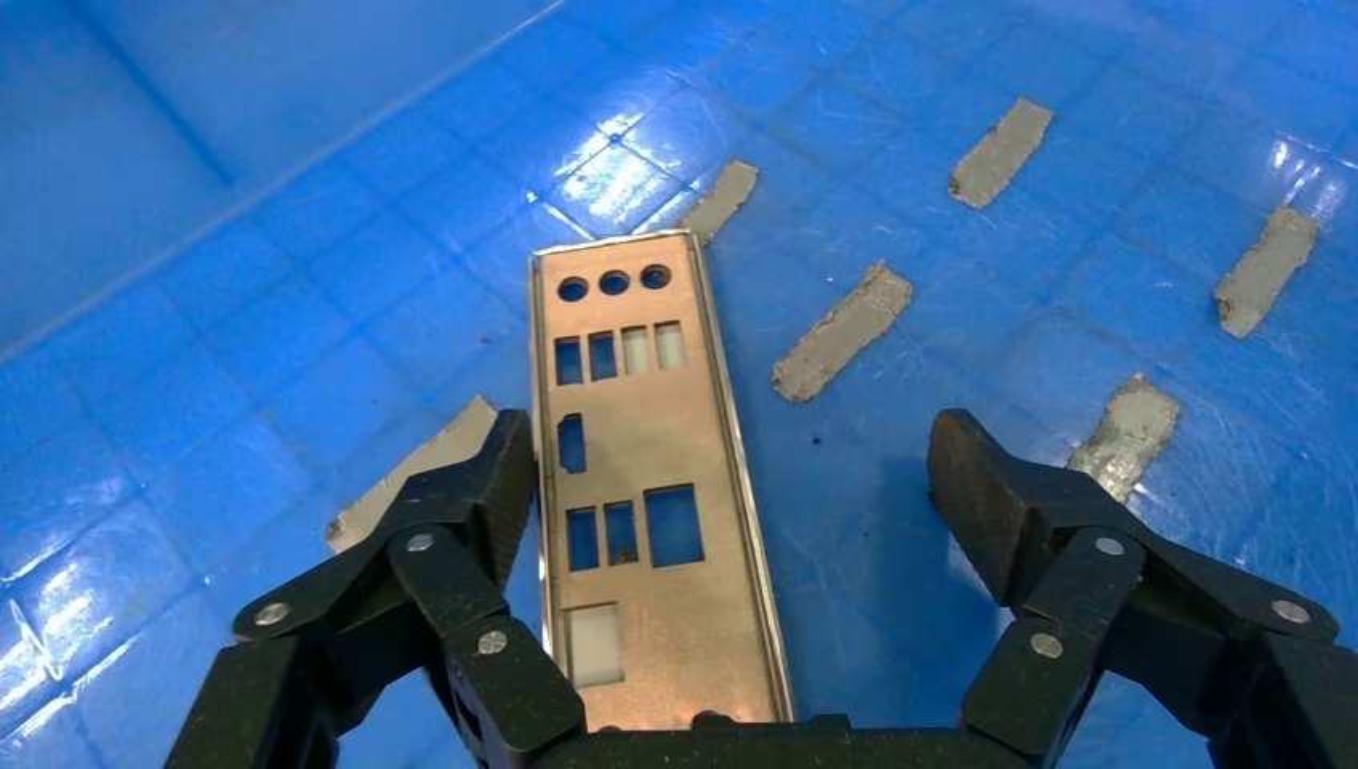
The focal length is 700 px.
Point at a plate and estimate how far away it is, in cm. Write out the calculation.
Location: (647, 497)
Endpoints: (544, 504), (745, 471)
Apparent size = sqrt((745 - 544)**2 + (504 - 471)**2) = 204 px
Actual size ~ 4.7 cm
Distance = focal length * actual size / apparent size = 700 * 4.7 / 204 = 16.1 cm
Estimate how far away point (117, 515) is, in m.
0.174
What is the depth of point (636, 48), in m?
0.239
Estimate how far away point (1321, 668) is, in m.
0.082
